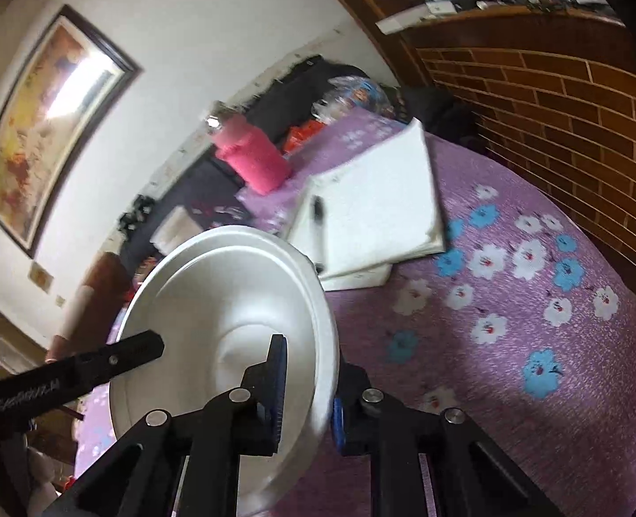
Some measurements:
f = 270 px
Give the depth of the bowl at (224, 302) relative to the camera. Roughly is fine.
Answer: 0.16 meters
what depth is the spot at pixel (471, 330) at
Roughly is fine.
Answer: 0.13 meters
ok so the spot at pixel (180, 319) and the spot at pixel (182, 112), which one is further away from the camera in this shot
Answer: the spot at pixel (182, 112)
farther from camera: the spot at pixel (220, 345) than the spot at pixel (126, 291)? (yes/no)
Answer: no
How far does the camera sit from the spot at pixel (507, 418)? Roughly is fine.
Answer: 0.09 meters
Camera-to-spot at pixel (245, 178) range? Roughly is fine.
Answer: 0.45 meters
